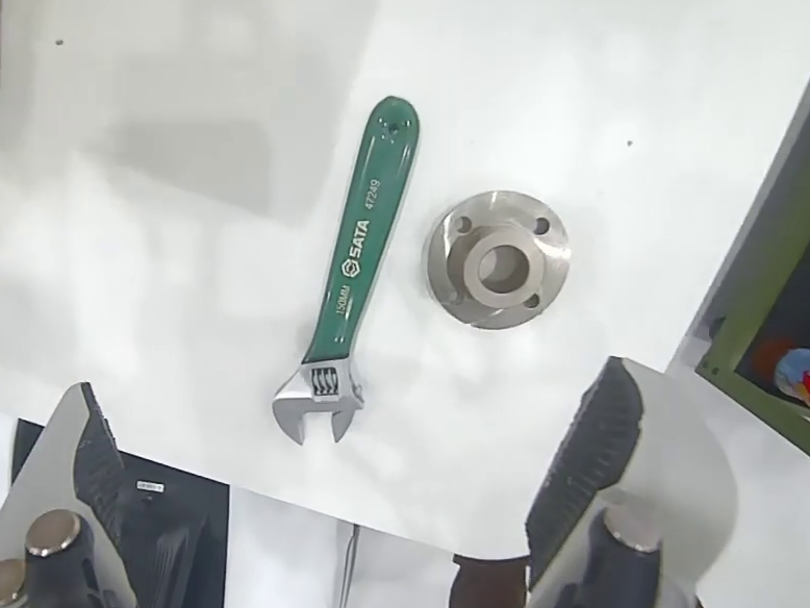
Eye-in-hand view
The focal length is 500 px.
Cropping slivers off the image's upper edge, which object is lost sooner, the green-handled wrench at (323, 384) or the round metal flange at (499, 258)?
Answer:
the round metal flange
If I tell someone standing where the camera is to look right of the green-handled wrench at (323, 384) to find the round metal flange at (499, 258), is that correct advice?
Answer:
yes
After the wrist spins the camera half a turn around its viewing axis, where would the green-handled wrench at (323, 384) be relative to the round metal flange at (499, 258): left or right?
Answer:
right
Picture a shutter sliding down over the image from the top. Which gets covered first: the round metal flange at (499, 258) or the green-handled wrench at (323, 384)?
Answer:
the round metal flange
